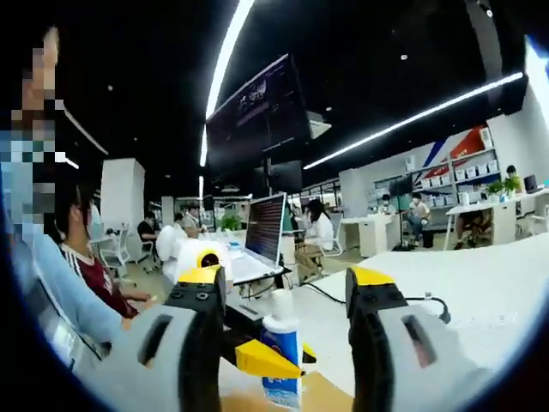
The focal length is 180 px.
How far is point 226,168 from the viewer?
0.81 m

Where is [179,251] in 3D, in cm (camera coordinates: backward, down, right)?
(-15.2, 5.8, -10.2)

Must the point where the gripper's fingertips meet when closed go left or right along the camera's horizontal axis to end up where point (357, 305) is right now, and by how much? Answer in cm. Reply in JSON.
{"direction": "right", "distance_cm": 2.1}

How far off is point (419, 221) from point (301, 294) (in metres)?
3.93

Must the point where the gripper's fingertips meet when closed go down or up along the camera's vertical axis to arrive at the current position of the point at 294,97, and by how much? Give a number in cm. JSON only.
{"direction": "up", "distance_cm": 36.2}

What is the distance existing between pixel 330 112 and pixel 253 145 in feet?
10.09

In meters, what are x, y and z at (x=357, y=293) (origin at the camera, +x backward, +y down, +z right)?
(-0.073, 0.049, 0.036)

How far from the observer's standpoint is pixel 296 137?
543mm

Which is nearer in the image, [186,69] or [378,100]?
[186,69]

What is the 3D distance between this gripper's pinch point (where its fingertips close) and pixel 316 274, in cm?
255.6

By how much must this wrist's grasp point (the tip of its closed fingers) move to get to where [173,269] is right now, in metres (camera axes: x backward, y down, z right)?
(-0.017, 0.021, -0.119)

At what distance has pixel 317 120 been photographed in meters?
3.17

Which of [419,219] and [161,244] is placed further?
[419,219]

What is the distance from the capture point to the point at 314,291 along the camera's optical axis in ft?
1.96

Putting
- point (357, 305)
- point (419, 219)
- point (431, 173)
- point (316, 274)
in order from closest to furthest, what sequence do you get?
point (357, 305), point (316, 274), point (419, 219), point (431, 173)

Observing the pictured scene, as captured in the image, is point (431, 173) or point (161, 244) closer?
point (161, 244)

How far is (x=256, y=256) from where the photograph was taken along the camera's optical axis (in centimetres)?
70.1

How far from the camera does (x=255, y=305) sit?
0.52 metres

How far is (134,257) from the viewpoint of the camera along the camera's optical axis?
9.860 feet

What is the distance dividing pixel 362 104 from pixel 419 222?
2789 millimetres

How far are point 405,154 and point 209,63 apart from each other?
534.4 cm

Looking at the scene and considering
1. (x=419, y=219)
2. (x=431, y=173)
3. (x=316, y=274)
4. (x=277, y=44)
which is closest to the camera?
(x=277, y=44)

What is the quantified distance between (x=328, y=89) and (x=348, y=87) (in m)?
0.35

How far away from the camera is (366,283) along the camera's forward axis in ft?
0.25

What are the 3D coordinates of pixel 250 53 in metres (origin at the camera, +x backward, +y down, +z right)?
(-1.808, -1.771, -0.417)

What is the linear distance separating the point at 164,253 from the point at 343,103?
346.4 cm

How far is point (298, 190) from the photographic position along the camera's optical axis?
2.23 meters
